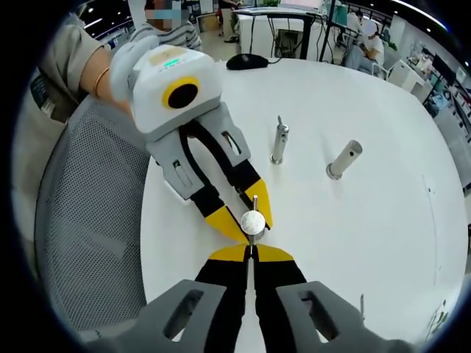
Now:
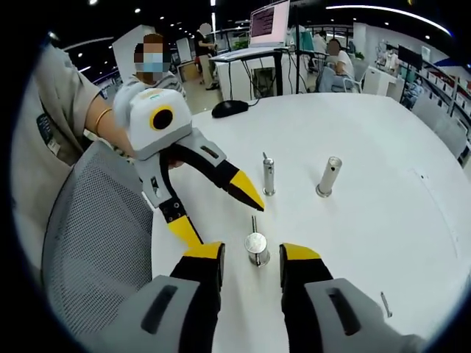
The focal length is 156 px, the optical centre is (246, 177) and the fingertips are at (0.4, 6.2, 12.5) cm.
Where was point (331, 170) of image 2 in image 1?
[349, 154]
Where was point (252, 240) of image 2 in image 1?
[250, 219]
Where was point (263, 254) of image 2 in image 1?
[258, 235]
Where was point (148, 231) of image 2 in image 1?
[142, 179]
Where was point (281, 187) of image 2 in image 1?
[290, 157]
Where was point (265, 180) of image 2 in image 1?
[275, 146]
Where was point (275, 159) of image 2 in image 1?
[290, 126]
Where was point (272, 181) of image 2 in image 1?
[282, 149]
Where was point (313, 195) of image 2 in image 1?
[322, 174]
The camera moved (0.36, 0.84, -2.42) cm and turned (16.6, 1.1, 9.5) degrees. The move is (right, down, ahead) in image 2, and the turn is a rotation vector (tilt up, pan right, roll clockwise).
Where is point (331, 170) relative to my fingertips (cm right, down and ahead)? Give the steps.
Match in image 1: (349, 154)
Lens distortion: too large to triangulate
Depth ~ 17.7 cm
Right of the camera ~ 10.9 cm
Down from the camera ~ -0.9 cm
From the fingertips = (right, down, depth) - fingertips = (10.9, -0.9, 17.7) - (0.4, 6.2, 12.5) = (10.5, -7.1, 5.2) cm
Between the fingers? no
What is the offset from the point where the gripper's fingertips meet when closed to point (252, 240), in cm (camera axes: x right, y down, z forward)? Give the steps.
Match in image 1: (250, 219)
Lens distortion: too large to triangulate
Depth ~ 12.7 cm
Right of the camera ~ 0.6 cm
Down from the camera ~ 5.5 cm
From the fingertips = (right, down, depth) - fingertips = (0.6, 5.5, 12.7) - (0.4, 6.2, 12.5) = (0.2, -0.7, 0.2) cm
Between the fingers? yes
